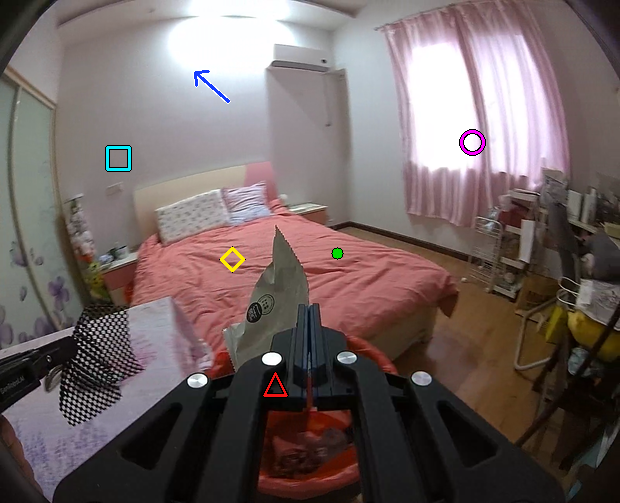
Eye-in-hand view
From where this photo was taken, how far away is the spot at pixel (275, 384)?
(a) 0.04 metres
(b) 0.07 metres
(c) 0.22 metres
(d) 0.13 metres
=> b
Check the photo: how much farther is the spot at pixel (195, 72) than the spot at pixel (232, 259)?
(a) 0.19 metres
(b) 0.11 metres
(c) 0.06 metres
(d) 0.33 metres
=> d
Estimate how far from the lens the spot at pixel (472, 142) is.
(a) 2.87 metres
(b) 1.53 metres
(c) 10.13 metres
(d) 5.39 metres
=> b
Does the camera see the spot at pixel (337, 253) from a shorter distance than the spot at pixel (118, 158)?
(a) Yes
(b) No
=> a
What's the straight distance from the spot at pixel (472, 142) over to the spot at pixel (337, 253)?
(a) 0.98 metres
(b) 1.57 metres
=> b
